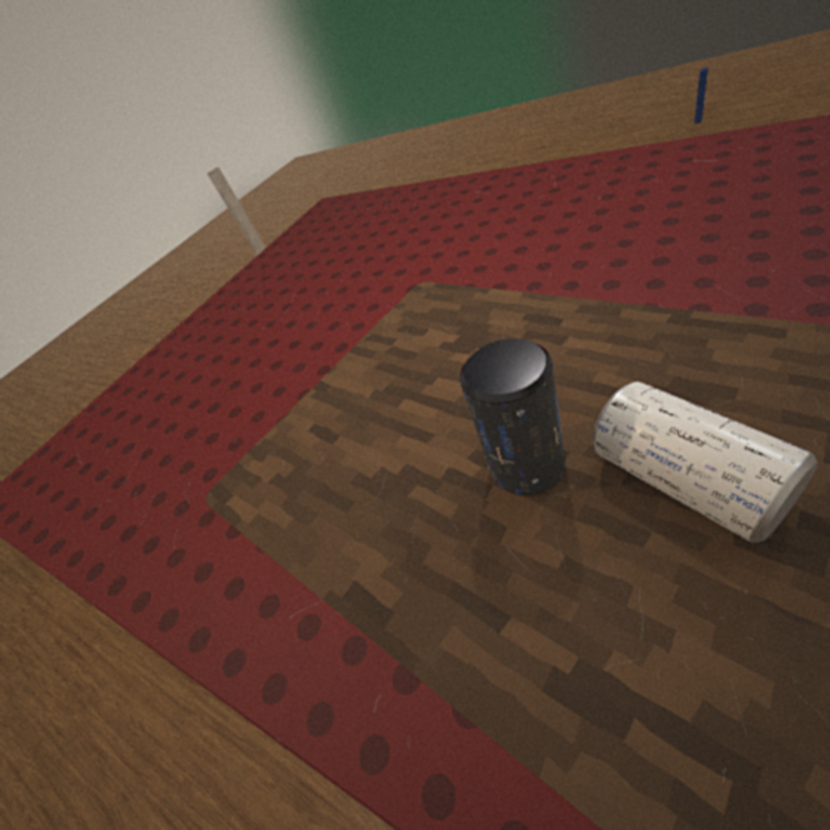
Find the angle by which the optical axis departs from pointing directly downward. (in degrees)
47°.
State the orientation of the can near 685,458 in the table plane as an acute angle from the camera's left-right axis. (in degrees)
52°.
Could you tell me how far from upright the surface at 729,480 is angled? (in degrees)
47°.
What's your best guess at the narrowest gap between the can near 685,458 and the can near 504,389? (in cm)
2.3 centimetres.
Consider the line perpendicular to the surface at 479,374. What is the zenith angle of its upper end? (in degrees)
0°.
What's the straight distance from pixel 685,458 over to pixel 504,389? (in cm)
12.8 centimetres.
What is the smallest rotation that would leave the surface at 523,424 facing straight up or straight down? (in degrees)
90°.
